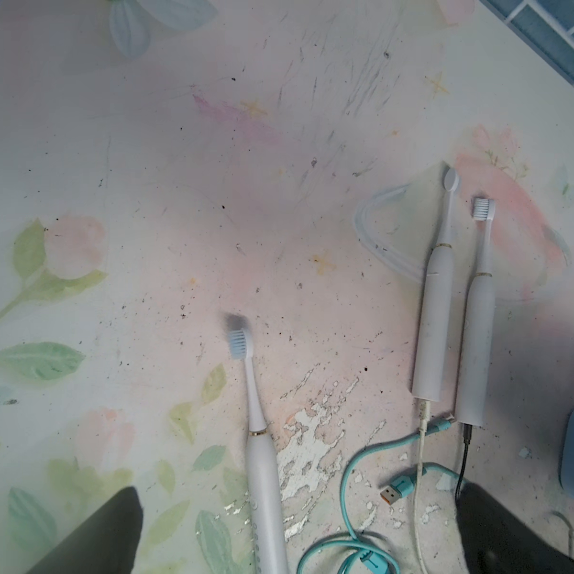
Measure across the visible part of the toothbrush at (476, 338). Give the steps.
Real size ≈ 21.9 cm
Edges: (468, 432), (489, 199)
Size in pixels = √((489 − 468)² + (432 − 199)²) = 234 px
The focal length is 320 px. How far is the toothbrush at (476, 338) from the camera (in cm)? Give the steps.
Depth = focal length × real size / size in pixels = 320 × 21.9 / 234 = 29.9 cm
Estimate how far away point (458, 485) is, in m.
0.30
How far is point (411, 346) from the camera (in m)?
0.31
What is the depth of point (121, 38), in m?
0.25
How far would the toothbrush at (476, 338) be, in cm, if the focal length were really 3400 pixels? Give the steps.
Depth = focal length × real size / size in pixels = 3400 × 21.9 / 234 = 318.2 cm
